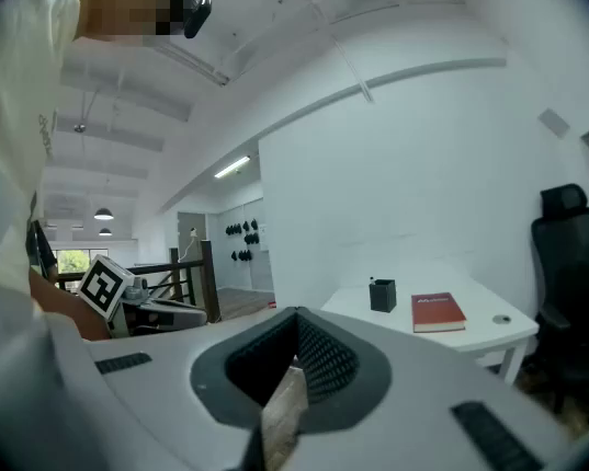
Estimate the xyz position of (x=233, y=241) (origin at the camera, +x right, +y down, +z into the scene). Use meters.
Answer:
(-1.656, 0.167, 4.318)

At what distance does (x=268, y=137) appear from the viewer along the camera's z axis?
134.5cm

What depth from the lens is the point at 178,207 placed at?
3.77 meters

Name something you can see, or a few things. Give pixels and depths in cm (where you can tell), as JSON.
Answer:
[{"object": "red book", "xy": [439, 311], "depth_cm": 41.6}, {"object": "dark railing", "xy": [180, 270]}, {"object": "white bench", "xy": [480, 336]}, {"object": "black pen holder", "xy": [383, 295], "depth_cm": 59.4}, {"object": "black office chair", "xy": [567, 280]}]

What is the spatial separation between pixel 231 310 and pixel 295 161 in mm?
2772

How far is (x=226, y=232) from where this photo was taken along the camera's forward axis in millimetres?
4450

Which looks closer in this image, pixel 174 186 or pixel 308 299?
pixel 308 299

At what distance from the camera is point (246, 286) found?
410.4 cm

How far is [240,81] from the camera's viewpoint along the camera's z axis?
60.43 inches

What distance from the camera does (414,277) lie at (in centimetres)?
79.9

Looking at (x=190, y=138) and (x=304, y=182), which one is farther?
(x=190, y=138)

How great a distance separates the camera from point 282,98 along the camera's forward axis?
1202 millimetres

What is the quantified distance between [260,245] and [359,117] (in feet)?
10.77

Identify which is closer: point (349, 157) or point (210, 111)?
point (349, 157)

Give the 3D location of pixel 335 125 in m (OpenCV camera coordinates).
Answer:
(0.288, -0.779, 1.024)

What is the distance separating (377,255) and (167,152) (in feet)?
13.47

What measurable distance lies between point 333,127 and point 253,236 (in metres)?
3.20

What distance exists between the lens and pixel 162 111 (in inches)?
78.16
